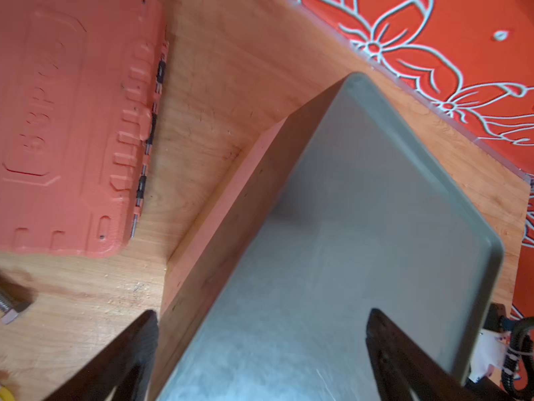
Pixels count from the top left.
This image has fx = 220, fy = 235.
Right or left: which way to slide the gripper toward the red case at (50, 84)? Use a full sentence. Aligning the TCP with the red case at (50, 84) requires a shift to the left.
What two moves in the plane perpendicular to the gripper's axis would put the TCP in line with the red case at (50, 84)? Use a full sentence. To center the red case at (50, 84) on the tool axis, the gripper moves 192 mm left and 80 mm up.
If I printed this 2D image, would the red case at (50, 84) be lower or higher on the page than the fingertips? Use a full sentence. In the 2D image, the red case at (50, 84) appears higher than the fingertips.
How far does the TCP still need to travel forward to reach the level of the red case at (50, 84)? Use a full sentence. Counting only the direction the gripper points, the red case at (50, 84) is ahead of the jaw tips by 162 mm.
